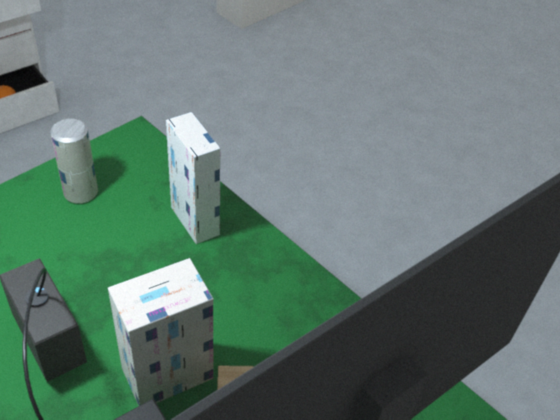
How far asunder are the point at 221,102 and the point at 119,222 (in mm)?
1457

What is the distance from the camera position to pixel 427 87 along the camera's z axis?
262.8 cm

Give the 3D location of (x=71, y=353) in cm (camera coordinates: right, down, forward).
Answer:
(-26.1, 18.0, 88.0)

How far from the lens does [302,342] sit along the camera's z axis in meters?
0.475

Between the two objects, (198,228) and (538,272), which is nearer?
(538,272)

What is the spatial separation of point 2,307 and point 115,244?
18.2 centimetres

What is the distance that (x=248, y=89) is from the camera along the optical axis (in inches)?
100.27

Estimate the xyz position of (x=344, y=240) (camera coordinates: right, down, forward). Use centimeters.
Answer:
(19.0, 8.9, 207.8)

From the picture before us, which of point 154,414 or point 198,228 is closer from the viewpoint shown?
point 154,414

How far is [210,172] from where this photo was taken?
974mm

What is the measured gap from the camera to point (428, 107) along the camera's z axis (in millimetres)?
2545

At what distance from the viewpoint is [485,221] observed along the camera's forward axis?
1.855 feet

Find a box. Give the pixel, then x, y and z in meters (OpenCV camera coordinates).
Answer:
(194, 177), at (-0.117, -0.045, 0.964)

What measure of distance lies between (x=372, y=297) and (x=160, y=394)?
45.6 centimetres

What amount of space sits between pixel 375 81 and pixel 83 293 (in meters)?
1.861

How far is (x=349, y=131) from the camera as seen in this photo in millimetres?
2424

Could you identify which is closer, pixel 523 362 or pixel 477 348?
pixel 477 348

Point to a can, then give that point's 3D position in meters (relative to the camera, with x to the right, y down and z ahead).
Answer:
(74, 160), at (-0.302, -0.073, 1.037)

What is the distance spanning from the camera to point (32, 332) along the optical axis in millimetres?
838
